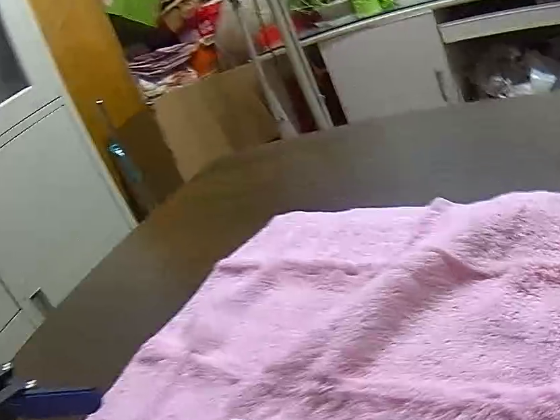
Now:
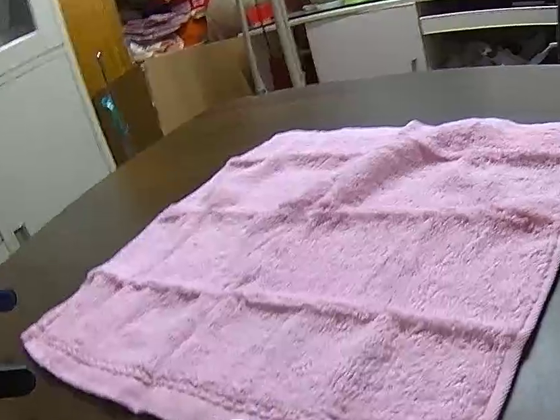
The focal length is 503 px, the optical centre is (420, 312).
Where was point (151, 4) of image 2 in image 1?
[158, 35]
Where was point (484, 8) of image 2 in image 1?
[506, 9]
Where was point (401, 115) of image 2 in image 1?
[422, 186]
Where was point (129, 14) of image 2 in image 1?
[135, 48]
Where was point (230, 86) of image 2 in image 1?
[248, 113]
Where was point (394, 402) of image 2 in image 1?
out of view
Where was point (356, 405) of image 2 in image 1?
out of view
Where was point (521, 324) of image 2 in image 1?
out of view
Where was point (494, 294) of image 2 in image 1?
out of view
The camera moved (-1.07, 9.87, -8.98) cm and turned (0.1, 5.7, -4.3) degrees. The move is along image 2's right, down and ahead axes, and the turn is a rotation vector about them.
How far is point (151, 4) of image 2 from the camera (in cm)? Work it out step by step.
In image 1: (158, 35)
Lens distortion: too large to triangulate
Depth by eye ~ 175.2 cm
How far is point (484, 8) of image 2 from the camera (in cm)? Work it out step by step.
In image 1: (506, 9)
Lens distortion: too large to triangulate
Depth by eye ~ 148.1 cm
